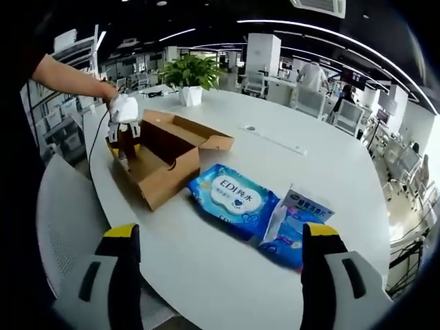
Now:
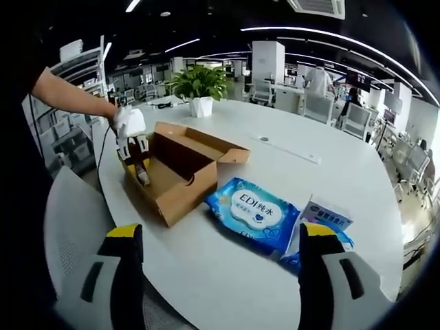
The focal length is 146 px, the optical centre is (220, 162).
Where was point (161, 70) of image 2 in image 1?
[154, 59]
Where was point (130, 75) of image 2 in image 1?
[123, 64]
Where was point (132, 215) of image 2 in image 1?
[119, 200]
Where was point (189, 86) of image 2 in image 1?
[179, 76]
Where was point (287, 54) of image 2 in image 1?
[282, 48]
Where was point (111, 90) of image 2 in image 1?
[104, 79]
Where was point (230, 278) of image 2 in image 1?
[209, 261]
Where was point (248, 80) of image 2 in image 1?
[241, 72]
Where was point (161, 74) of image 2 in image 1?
[154, 63]
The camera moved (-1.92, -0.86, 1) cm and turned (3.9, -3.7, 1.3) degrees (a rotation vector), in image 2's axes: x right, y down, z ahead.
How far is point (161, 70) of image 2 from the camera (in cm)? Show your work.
Same point in image 1: (154, 59)
Lens distortion: too large to triangulate
Depth ≈ 556.1 cm
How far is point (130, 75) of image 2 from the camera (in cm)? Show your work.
Same point in image 1: (123, 64)
Lens distortion: too large to triangulate
Depth ≈ 471.6 cm
